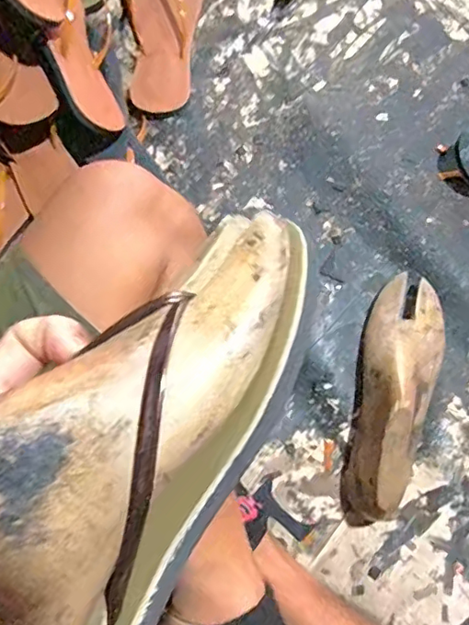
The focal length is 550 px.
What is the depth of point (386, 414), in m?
0.490
